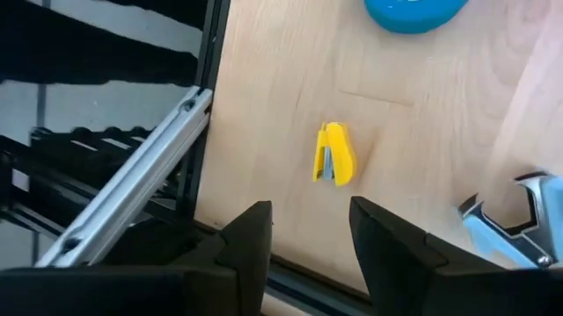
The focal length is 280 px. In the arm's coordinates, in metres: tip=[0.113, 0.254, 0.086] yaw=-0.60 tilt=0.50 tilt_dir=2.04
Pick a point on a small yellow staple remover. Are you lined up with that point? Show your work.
Small yellow staple remover: pixel (334, 154)
Where the gripper would land: (351, 176)
Offset right in the image: about -0.010 m
Offset up in the image: about 0.013 m
Image right, in the arm's axes = (cos(yaw), sin(yaw)) = (cos(-0.60), sin(-0.60)) = (0.825, -0.565)
Image up, in the arm's axes = (-sin(yaw), cos(yaw)) = (0.565, 0.825)
Move = offset right * image right + offset up * image up = -0.010 * (0.825, -0.565) + 0.013 * (0.565, 0.825) = (-0.001, 0.016) m
Target = tip + move = (0.113, 0.254) + (-0.001, 0.016) = (0.112, 0.270) m
Distance to move = sqrt((-0.001)^2 + 0.016^2) = 0.016 m
Lined up (within 0.02 m)? 0.016 < 0.02, so yes
